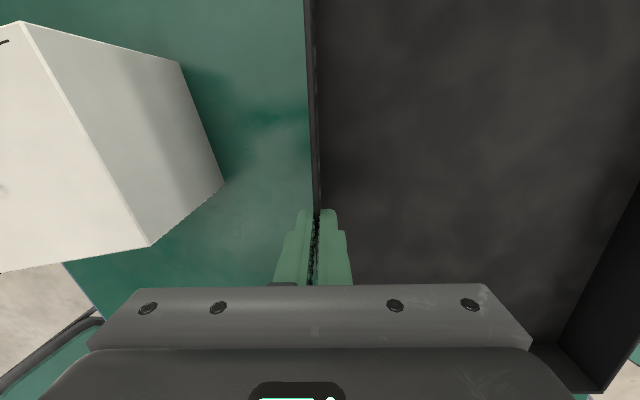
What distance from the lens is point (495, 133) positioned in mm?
174

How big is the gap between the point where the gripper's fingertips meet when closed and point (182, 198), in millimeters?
110

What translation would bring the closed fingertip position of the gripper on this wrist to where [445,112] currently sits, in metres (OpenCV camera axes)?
(0.092, -0.078, 0.006)

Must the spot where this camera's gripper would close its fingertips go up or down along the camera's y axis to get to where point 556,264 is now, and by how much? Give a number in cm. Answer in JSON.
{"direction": "down", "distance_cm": 4.4}

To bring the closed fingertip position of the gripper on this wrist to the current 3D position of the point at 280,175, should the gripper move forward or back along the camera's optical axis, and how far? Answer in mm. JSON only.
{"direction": "forward", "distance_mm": 89}

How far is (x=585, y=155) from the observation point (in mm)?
179

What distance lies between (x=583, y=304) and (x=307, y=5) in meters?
0.347

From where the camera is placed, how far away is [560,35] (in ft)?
0.493

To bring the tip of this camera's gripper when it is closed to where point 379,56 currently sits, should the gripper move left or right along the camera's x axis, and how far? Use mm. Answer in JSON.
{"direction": "right", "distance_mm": 41}

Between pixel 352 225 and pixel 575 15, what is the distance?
7.80 inches

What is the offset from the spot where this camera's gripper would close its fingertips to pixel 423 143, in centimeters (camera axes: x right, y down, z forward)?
(8.0, -5.8, 1.5)

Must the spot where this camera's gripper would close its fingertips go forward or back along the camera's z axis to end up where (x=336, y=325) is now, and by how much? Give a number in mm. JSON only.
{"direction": "back", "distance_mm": 102}

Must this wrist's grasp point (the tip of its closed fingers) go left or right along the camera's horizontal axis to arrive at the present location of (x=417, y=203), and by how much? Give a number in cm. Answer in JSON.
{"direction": "right", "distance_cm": 8.3}

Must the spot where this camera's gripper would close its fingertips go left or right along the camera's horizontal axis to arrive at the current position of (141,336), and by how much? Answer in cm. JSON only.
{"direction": "left", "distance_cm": 4.4}

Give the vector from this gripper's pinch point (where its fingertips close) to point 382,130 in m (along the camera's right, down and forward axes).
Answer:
(0.048, -0.067, 0.011)

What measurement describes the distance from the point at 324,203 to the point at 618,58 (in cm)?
21.9

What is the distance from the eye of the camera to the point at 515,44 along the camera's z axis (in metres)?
0.153

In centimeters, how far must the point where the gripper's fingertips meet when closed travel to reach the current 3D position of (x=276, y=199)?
11.2

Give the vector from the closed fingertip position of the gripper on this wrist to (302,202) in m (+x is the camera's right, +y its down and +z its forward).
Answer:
(-0.018, -0.012, 0.101)

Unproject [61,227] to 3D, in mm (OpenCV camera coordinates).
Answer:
(-158, 17, 144)
